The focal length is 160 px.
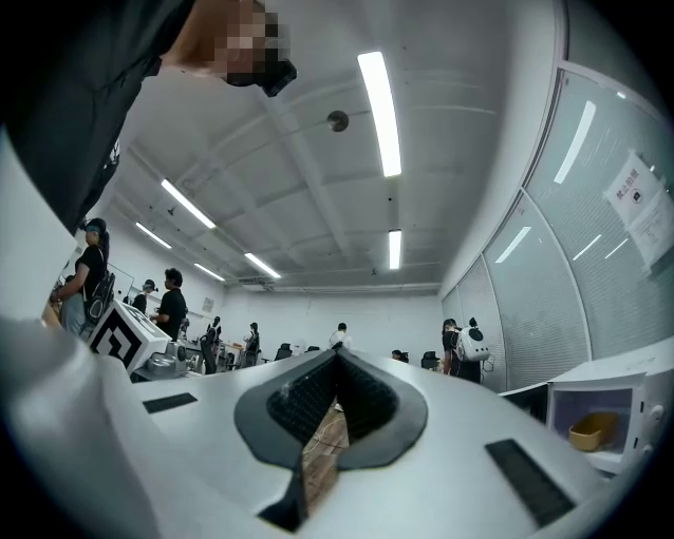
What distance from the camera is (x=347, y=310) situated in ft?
13.772

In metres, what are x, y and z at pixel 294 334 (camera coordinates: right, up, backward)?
(-1.232, -1.883, -4.329)

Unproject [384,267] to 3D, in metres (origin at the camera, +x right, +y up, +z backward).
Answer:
(1.183, 0.054, -3.931)

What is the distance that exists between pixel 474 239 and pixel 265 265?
4108 millimetres

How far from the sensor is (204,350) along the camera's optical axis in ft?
5.458

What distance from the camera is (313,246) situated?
4195 mm

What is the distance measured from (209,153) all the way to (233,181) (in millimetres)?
696

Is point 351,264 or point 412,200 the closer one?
point 412,200

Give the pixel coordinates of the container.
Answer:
(593, 429)

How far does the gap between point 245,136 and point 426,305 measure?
16.195 ft

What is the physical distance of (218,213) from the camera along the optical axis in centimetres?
326.3

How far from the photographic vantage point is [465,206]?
1966mm

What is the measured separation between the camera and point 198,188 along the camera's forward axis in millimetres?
2620

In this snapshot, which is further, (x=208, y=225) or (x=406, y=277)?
(x=406, y=277)

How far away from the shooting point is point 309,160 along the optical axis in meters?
2.225

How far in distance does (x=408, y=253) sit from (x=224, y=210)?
458.6 cm

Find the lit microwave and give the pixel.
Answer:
(622, 396)

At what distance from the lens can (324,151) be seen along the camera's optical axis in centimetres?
210.2

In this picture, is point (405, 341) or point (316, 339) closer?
point (405, 341)
